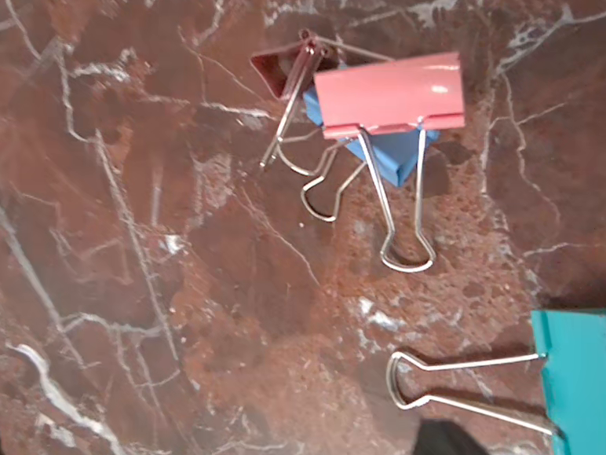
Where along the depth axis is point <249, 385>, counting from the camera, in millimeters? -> ~265 millimeters.
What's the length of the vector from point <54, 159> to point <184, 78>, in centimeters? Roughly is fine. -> ~12 centimeters.
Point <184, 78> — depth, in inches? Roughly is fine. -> ~11 inches.
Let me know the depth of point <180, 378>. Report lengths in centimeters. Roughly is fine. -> ~28 centimeters.
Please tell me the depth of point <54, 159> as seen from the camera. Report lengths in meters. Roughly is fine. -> ~0.33 meters.
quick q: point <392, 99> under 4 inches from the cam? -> No.
